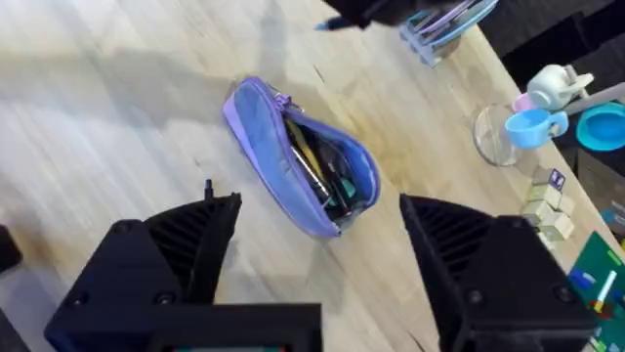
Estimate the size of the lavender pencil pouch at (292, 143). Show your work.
Real size ≈ 21.4 cm
Edge pixels: (239, 82), (356, 216)
Size in pixels = √((356 - 239)² + (216 - 82)²) = 178 px
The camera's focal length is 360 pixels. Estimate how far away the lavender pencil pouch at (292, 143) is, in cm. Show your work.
Depth = focal length · real size / size in pixels = 360 · 21.4 / 178 = 43.3 cm
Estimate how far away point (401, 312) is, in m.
0.490
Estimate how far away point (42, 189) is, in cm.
38.8
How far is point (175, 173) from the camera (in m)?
0.432
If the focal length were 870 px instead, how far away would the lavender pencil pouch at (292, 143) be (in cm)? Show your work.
Depth = focal length · real size / size in pixels = 870 · 21.4 / 178 = 104.6 cm
